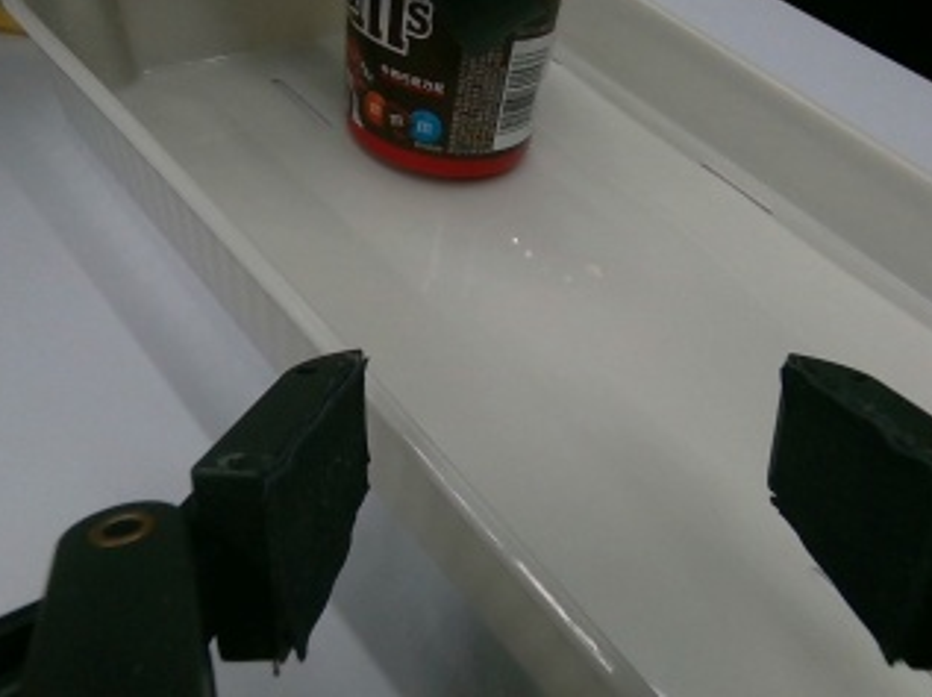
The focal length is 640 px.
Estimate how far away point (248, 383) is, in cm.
15.5
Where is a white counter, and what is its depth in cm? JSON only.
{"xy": [19, 330], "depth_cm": 15.2}
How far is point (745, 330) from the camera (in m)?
0.20
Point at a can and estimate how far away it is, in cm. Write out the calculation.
Pixel: (454, 80)
Edge pixels: (348, 86), (536, 86)
Size in the image = 536 − 348 = 188 px
True size ≈ 5.9 cm
Depth = focal length × true size / size in the image = 640 × 5.9 / 188 = 20.1 cm
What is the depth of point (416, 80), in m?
0.19
